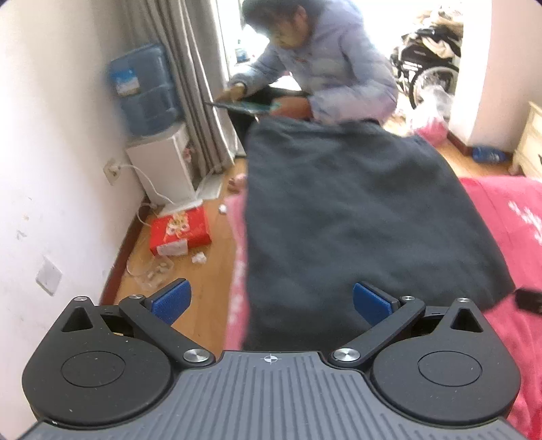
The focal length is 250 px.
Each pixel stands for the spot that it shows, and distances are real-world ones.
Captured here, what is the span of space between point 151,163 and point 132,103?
270 millimetres

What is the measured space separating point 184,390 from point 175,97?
3.530 feet

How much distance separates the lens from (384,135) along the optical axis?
249 mm

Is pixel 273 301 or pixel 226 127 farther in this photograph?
pixel 226 127

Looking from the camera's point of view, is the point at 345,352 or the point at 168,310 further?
the point at 168,310

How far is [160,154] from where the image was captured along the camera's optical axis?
941mm

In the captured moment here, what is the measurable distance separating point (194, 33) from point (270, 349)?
112.8cm

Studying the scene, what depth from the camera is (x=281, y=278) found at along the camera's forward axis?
167 millimetres

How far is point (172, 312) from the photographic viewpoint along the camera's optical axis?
10.6 cm

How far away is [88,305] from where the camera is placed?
76 mm

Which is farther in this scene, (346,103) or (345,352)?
(346,103)

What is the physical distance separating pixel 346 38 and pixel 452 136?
127.2 cm

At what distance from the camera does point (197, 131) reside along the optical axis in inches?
41.04

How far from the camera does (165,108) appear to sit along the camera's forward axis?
879 mm

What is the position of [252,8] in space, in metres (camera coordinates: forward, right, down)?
(0.477, -0.048, -0.551)

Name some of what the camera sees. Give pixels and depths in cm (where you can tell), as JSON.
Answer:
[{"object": "cream cabinet", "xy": [530, 142]}, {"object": "pink bedcover", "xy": [508, 217]}, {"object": "light purple jacket", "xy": [329, 68], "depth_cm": 63.7}, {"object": "dark grey garment", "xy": [356, 217], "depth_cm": 19.8}, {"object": "water dispenser", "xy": [159, 162]}, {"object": "red box", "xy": [181, 230], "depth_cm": 93.9}]

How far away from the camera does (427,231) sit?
0.649ft

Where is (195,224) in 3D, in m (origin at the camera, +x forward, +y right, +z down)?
(0.956, -0.293, 0.007)
